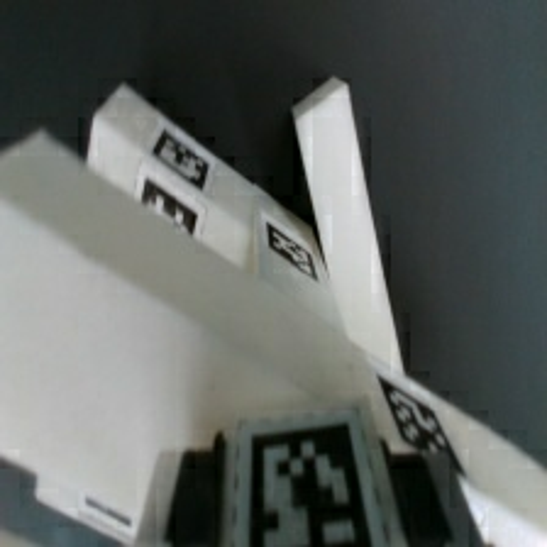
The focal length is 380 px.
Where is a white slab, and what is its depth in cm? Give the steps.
Pixel: (326, 125)
Edge pixels: (321, 233), (372, 223)
Size in pixels = √((372 − 321)² + (233 − 223)²) = 52 px
True size ≈ 2.0 cm
Depth = focal length × true size ÷ size in pixels = 380 × 2.0 ÷ 52 = 14.6 cm
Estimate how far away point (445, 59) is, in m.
0.17
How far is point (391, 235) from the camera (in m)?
0.18
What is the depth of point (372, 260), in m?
0.15
